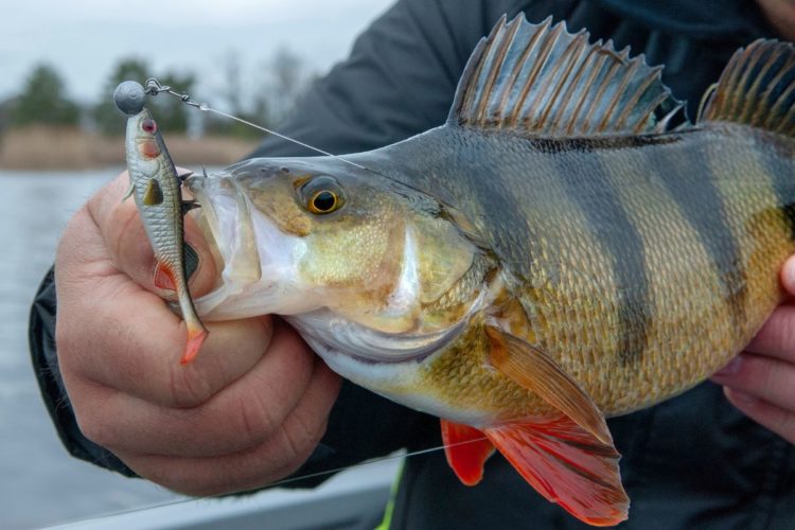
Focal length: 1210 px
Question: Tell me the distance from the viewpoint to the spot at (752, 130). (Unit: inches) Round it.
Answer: About 23 in.

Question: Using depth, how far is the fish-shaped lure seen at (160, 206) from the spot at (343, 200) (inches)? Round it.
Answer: About 3 in.

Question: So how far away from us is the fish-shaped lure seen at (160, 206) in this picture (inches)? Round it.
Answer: About 16 in.

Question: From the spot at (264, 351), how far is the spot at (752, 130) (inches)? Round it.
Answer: About 11 in.

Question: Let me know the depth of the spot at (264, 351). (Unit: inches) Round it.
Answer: About 18 in.

